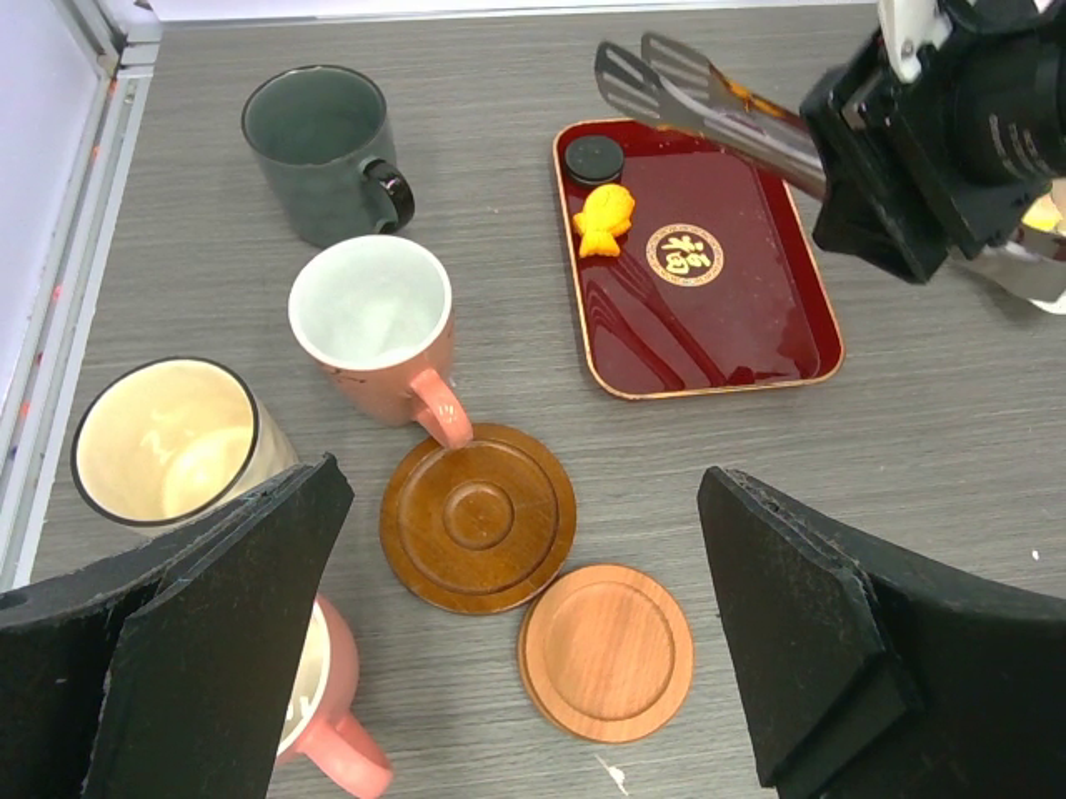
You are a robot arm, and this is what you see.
Would a gripper entering from the left border of the photo reach the cream mug at (175,440) sooner than one entering from the right border?
1) yes 2) no
Answer: 1) yes
Stretching a string straight from the camera to each, which of the pink mug at (320,731) or the dark mug at (317,120) needs more string?
1) the dark mug 2) the pink mug
Answer: 1) the dark mug
Which should a helper touch first if told to work through the objects from left to right in this photo, the cream mug at (175,440) or the black round sweet?
1) the cream mug 2) the black round sweet
Answer: 1) the cream mug
If the image were rotated 90 degrees counterclockwise, would the black round sweet be above or below the pink mug at (320,731)?
1) above 2) below
Answer: 1) above
Moving at the same steady speed straight from the camera, which could the gripper reach last, the pink mug at (320,731) or the black round sweet?
1) the pink mug 2) the black round sweet
Answer: 2) the black round sweet
